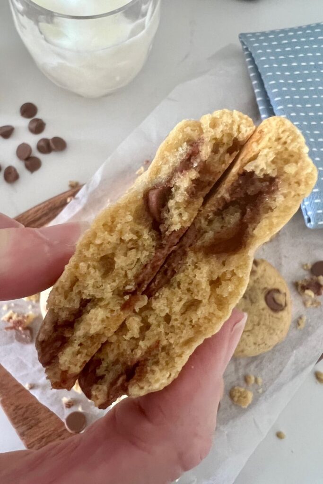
| the broken cookie half at (204, 267) actual length | 3 inches |
